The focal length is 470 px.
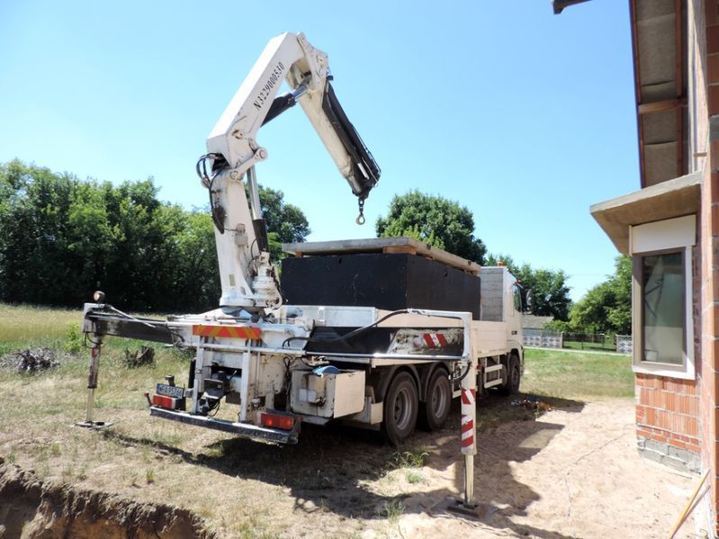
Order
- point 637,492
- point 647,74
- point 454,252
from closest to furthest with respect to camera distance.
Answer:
1. point 637,492
2. point 647,74
3. point 454,252

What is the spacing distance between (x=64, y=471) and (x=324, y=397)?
2.70 meters

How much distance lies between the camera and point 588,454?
609 cm

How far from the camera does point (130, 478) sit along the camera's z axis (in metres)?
4.58

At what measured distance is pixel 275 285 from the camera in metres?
5.87

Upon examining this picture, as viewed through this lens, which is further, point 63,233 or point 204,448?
point 63,233

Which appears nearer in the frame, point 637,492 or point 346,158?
point 637,492

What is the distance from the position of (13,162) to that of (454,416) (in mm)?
45648

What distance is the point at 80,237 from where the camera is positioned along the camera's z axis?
35656 mm

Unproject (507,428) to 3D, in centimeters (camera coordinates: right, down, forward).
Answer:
(239, 258, 759)

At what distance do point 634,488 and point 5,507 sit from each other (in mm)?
6278

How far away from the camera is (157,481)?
4.55 m

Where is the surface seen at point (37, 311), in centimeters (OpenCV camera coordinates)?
(-1581, 208, 2300)

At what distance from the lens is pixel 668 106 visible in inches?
288

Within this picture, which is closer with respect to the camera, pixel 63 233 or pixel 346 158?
pixel 346 158

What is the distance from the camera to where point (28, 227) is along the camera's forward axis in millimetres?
36281

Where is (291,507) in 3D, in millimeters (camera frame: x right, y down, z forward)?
(-595, 2073, 4074)

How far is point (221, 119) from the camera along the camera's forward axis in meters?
5.73

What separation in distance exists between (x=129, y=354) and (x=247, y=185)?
7.35 m

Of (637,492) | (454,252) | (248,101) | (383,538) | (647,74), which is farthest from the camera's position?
(454,252)

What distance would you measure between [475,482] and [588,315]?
4587 centimetres

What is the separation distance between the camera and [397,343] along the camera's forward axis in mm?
5852

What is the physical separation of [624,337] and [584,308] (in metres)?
13.3
